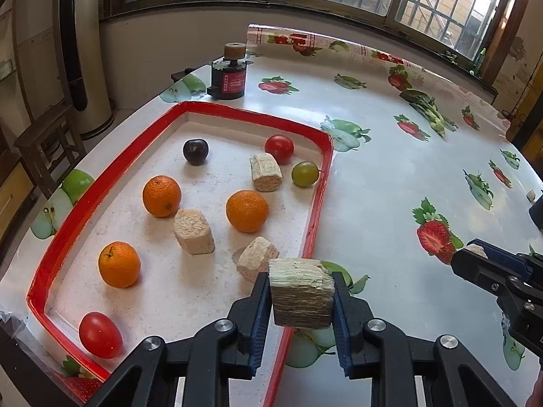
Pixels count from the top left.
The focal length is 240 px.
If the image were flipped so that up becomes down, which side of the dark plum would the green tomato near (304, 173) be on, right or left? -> right
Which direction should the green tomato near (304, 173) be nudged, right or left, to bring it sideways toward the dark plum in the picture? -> left
